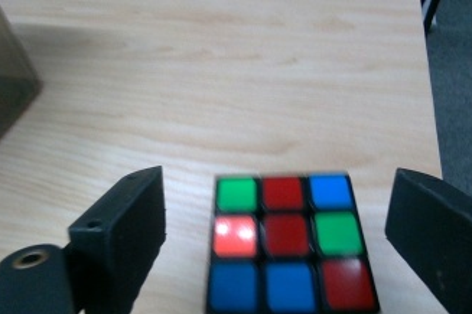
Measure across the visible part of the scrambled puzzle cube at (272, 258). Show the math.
Real span ≈ 5.4 cm
Opposite edges: (210, 258), (367, 258)
Span in pixels = 367 - 210 = 157 px
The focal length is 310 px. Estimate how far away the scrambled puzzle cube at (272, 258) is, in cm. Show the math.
Distance from the camera = focal length × real span / span in pixels = 310 × 5.4 / 157 = 10.7 cm
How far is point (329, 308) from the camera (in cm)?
9.7
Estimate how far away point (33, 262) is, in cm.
6.3
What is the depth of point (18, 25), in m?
0.35
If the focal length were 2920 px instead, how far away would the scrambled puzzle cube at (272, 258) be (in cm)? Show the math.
Distance from the camera = focal length × real span / span in pixels = 2920 × 5.4 / 157 = 100.4 cm
